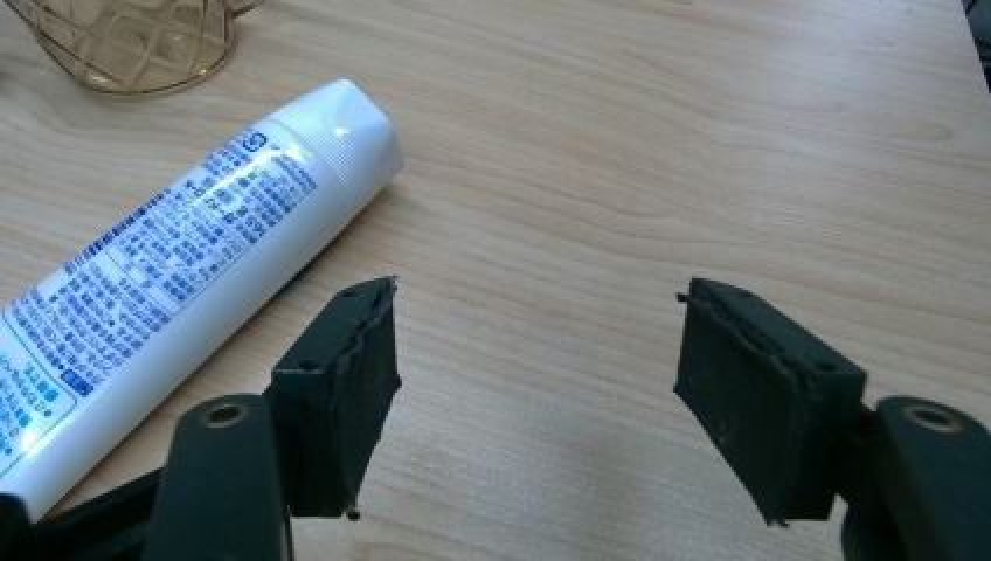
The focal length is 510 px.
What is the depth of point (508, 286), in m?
0.16
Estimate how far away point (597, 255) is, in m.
0.17
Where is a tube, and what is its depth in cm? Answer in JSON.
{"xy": [122, 321], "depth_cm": 11.9}
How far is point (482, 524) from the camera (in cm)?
12.2
